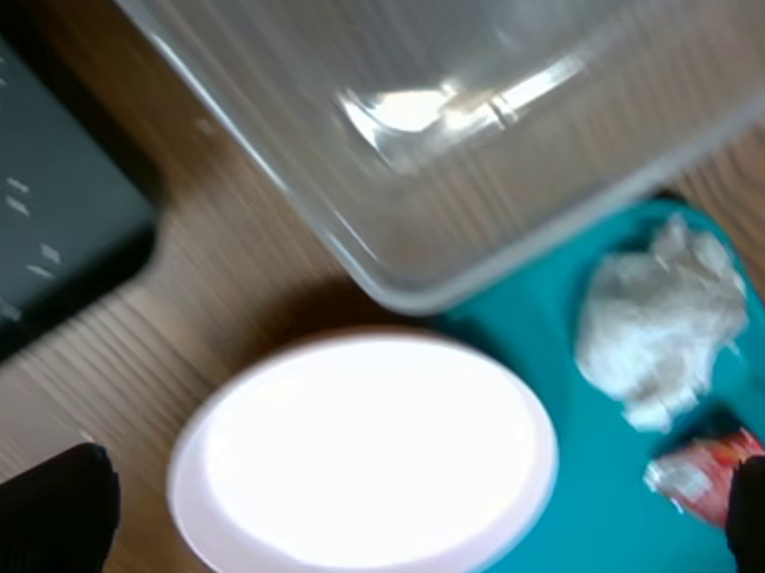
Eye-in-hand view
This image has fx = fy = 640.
Does the teal tray seen at (613, 550) lie to the right of the gripper in the frame? (Y/N) -> Y
Based on the image, should the gripper go right or left to steer clear of the red wrapper seen at (688, 475)? -> left
In the camera frame, which vertical direction should the end effector take to move away from the teal tray seen at (613, 550): up or down? -> up
